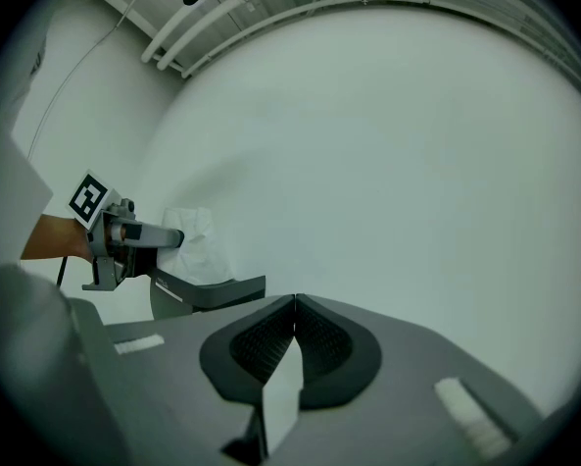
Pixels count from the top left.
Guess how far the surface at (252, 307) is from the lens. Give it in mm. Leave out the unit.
86
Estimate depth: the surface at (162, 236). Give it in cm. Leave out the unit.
16.2
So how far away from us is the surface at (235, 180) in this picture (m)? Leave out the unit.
0.264
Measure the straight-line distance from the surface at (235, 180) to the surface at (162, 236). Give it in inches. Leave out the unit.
6.4
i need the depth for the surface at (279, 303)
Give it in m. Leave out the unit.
0.093
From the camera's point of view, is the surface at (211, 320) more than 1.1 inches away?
Yes
